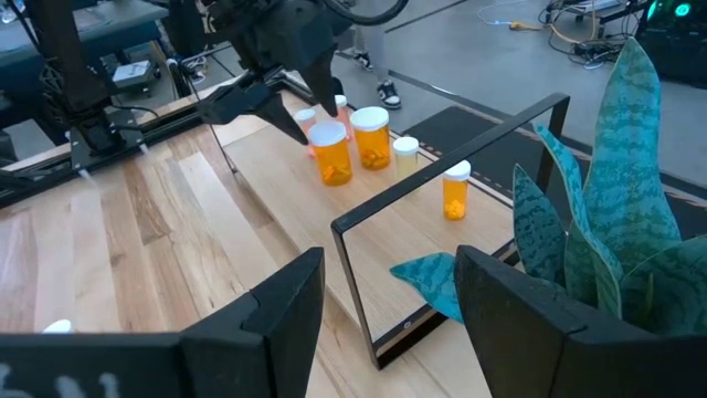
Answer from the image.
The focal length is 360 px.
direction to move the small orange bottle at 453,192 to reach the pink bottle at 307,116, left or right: left
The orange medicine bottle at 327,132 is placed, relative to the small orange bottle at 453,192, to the left in this shot.
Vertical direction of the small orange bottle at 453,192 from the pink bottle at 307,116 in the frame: down
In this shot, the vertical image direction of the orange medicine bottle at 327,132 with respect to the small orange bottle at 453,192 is up.
